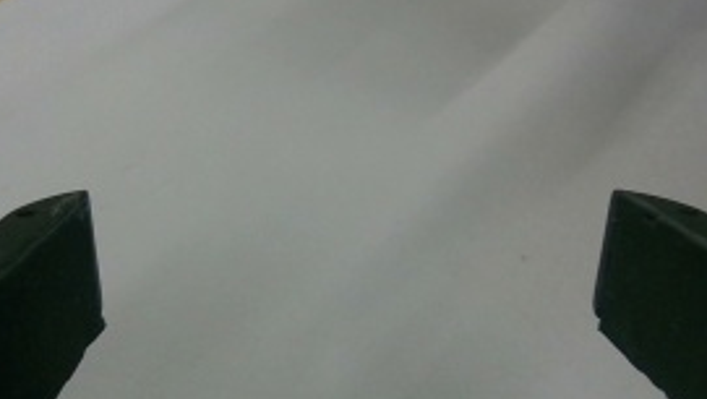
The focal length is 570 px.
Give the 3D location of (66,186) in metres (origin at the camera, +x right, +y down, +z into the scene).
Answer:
(-0.131, -0.006, 0.247)

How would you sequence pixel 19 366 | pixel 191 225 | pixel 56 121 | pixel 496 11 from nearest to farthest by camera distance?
pixel 19 366 → pixel 191 225 → pixel 56 121 → pixel 496 11

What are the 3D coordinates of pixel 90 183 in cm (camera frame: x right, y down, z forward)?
(-12.0, -0.7, 24.7)

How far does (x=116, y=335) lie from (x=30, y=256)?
0.475ft

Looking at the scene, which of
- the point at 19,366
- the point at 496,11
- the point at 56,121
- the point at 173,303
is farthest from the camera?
the point at 496,11

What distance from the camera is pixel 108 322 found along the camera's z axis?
204 mm

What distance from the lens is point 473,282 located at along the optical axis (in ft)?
0.70

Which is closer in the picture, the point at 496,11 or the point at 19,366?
the point at 19,366

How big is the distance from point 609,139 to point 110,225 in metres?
0.22

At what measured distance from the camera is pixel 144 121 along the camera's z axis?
0.27 m

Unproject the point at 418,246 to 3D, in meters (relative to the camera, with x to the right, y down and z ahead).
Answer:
(0.025, 0.018, 0.223)

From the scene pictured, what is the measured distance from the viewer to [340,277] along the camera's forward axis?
215mm

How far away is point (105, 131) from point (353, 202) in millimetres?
130

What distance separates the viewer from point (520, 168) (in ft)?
0.81

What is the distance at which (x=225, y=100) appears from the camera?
0.919 ft

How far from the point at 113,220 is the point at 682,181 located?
0.23 meters

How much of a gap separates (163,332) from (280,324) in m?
0.04

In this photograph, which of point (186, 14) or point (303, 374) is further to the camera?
point (186, 14)

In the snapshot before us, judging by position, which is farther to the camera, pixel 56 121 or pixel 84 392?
pixel 56 121

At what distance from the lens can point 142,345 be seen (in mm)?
198

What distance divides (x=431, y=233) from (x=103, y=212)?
139mm

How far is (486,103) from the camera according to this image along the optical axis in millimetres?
273

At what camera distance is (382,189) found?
0.24 meters
